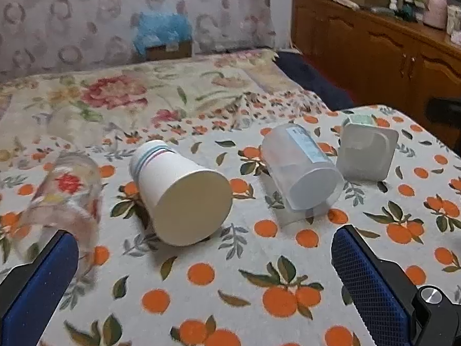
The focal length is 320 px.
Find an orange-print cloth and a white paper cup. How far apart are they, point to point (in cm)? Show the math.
Orange-print cloth: pixel (231, 344), depth ≈ 17.9 cm
White paper cup: pixel (188, 199), depth ≈ 23.3 cm
Gap in the image plane ≈ 9.8 cm
Depth gap = 23.3 − 17.9 = 5.4 cm
Distance = √(gap in the image plane² + depth gap²) = √(9.8² + 5.4²) = 11.2 cm
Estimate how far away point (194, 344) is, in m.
0.180
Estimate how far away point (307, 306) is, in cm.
20.0
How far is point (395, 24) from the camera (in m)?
1.289
